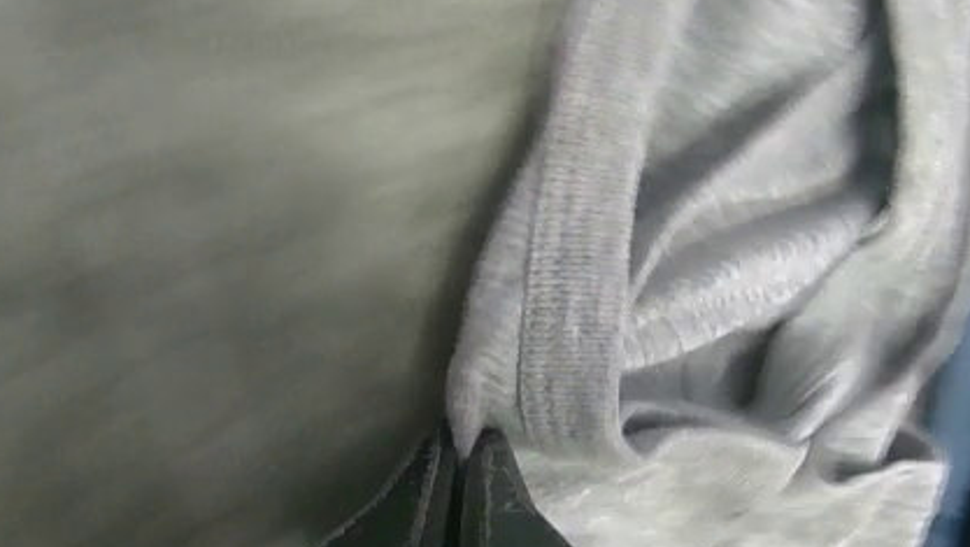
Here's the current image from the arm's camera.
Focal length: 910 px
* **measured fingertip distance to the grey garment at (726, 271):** 60 millimeters.
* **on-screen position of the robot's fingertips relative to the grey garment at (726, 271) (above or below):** Below.
